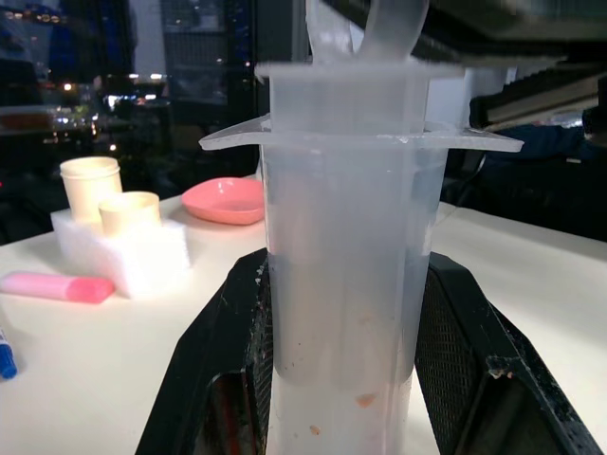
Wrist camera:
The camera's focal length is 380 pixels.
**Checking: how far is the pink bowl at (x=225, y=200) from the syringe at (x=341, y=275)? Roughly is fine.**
59 centimeters

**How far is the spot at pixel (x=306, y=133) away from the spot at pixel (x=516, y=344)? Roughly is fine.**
5 centimeters

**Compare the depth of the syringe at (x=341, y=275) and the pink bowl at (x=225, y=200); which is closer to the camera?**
the syringe

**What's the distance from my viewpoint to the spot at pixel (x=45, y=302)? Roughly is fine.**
39 centimeters

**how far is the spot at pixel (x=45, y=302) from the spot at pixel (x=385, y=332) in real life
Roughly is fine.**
44 centimeters

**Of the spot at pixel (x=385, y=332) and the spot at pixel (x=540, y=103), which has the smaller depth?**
the spot at pixel (x=385, y=332)

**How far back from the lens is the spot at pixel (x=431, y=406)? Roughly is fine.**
8 centimeters

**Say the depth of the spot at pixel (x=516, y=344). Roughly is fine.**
6 centimeters

